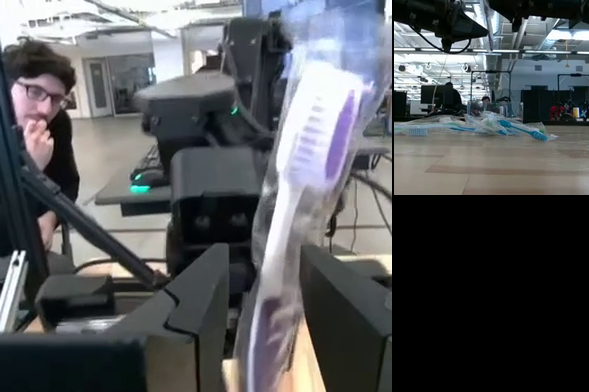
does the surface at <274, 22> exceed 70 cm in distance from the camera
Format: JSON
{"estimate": false}

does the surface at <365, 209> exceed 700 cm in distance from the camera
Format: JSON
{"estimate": false}

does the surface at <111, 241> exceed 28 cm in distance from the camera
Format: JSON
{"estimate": true}

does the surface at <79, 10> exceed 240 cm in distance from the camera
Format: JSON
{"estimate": true}

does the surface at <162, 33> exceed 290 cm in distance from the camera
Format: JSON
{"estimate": true}

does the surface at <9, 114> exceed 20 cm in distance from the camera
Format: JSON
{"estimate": true}

